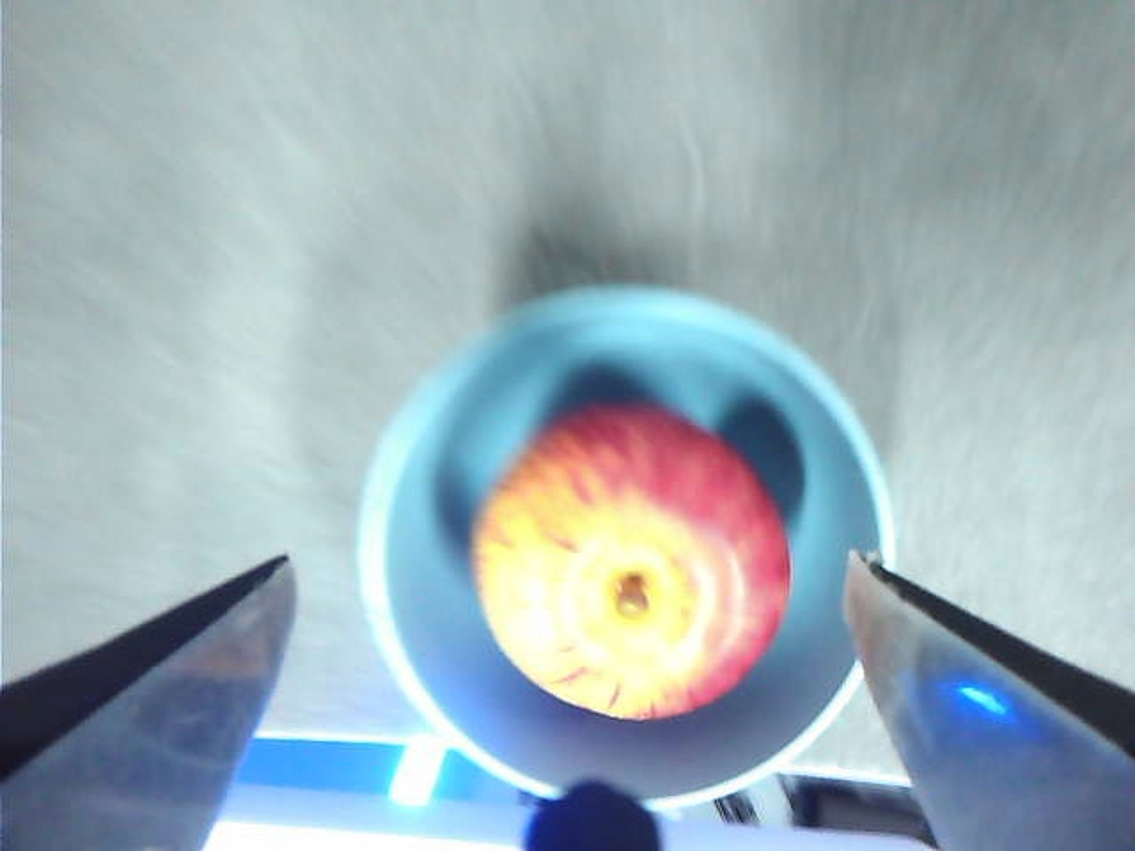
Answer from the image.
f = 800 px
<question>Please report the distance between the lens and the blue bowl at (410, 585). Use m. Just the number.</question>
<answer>0.201</answer>
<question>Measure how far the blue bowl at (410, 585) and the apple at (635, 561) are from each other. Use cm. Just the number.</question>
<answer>6.0</answer>
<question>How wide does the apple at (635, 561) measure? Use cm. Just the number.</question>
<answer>7.3</answer>
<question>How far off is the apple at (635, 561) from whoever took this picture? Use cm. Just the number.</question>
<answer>18.0</answer>
